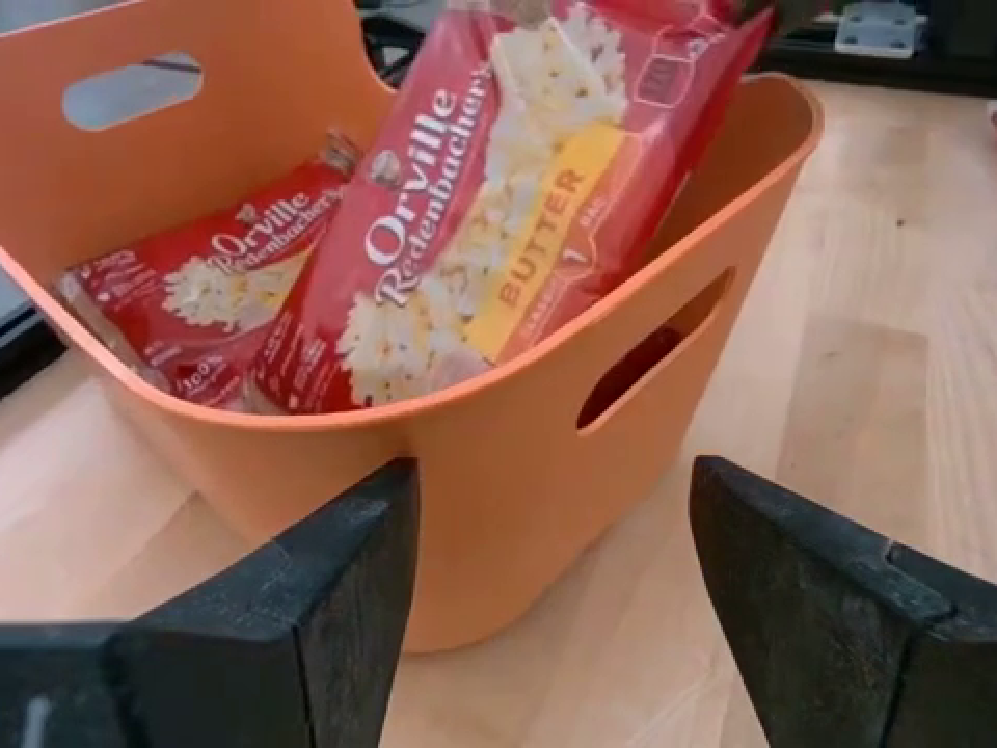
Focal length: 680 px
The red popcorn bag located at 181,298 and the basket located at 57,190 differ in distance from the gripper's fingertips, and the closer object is the red popcorn bag.
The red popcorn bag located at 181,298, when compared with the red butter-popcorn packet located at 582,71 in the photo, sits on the left.
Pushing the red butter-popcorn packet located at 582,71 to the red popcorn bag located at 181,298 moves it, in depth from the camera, farther
